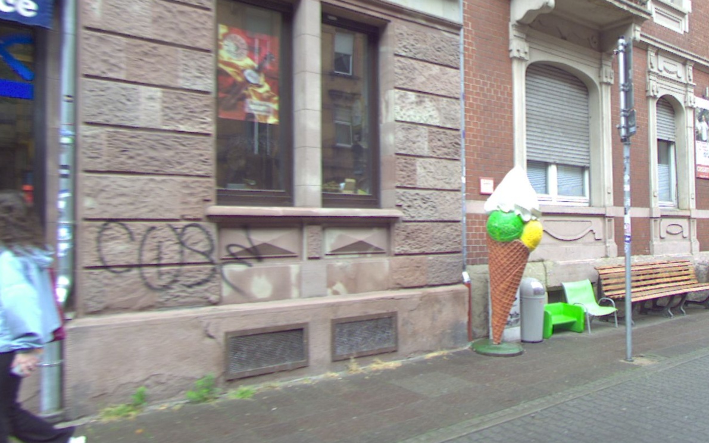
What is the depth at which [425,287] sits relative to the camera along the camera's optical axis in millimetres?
6510

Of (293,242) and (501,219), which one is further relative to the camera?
(501,219)

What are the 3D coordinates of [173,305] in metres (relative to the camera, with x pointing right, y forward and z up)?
(-1.46, 5.00, -0.66)

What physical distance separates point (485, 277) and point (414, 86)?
2358 mm

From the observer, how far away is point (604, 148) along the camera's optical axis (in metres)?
8.76

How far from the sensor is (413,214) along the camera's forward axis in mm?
6453

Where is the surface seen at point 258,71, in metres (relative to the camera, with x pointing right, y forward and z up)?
(-0.91, 5.82, 1.39)

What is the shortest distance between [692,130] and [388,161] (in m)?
7.21

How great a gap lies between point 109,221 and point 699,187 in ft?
33.5

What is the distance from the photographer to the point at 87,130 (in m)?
4.69

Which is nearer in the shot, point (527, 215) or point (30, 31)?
point (30, 31)

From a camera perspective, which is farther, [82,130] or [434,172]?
[434,172]

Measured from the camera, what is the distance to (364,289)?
19.9 feet

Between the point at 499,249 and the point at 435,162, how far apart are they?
1.19 metres

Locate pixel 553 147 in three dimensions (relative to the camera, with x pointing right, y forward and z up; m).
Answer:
(2.93, 8.40, 1.04)

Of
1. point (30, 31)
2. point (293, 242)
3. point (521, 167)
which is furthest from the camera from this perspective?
point (521, 167)

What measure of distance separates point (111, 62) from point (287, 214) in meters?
1.87

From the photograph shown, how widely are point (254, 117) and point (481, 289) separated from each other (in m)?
3.32

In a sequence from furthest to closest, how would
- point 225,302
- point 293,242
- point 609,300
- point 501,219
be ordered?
1. point 609,300
2. point 501,219
3. point 293,242
4. point 225,302

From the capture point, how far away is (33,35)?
4678mm

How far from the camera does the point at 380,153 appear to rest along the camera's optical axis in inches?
255

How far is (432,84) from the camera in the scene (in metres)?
6.64

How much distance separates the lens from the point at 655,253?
9495 mm
